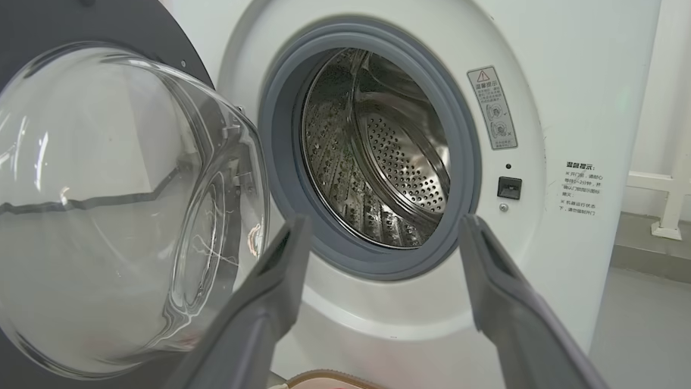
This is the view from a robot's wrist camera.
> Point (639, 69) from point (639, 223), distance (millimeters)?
Just about 999 millimeters.
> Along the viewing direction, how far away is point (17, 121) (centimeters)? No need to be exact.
Looks like 24 centimeters.
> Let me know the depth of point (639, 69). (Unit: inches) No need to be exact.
Somewhere near 10 inches.
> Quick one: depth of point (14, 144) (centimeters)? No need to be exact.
Roughly 24 centimeters.
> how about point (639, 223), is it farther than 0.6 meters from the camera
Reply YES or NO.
YES
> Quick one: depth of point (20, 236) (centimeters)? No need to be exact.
Its depth is about 24 centimeters.
